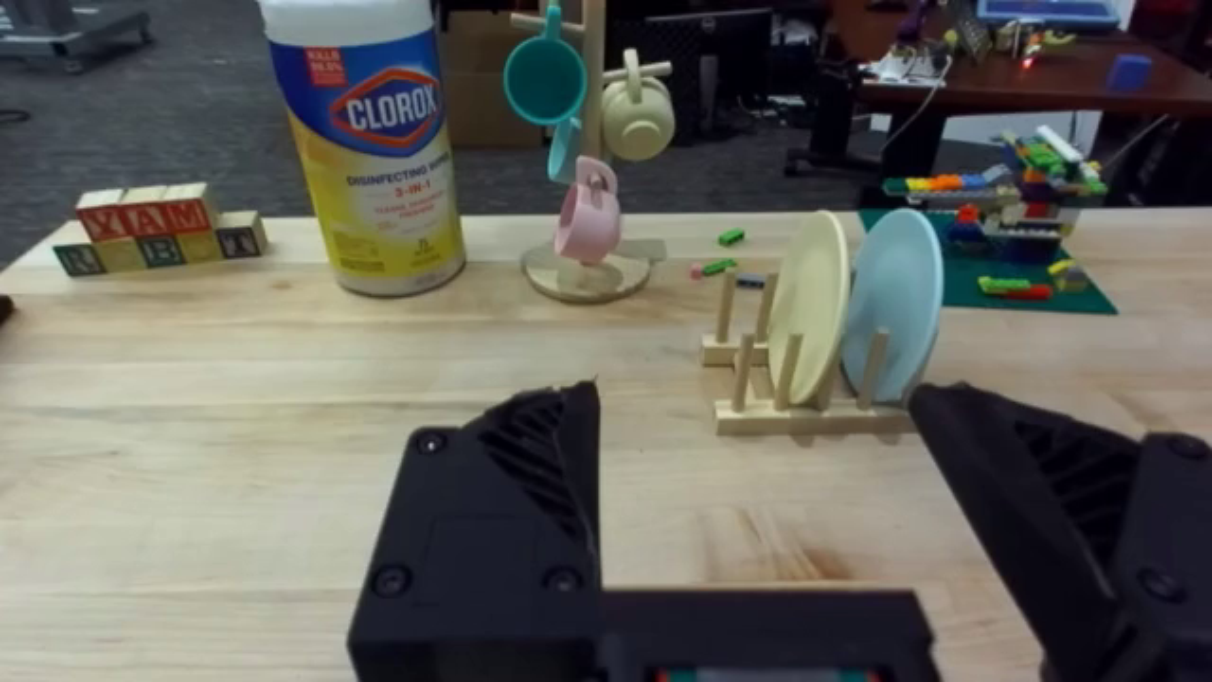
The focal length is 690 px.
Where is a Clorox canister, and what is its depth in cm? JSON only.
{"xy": [370, 141], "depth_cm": 46.8}
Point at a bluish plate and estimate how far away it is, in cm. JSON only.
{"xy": [891, 302], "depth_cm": 40.2}
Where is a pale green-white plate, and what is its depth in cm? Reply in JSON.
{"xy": [811, 309], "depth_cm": 39.8}
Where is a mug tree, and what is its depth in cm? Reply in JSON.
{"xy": [595, 99], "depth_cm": 48.8}
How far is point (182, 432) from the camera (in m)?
0.424
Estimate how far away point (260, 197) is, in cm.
277.7
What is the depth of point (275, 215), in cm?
264.9
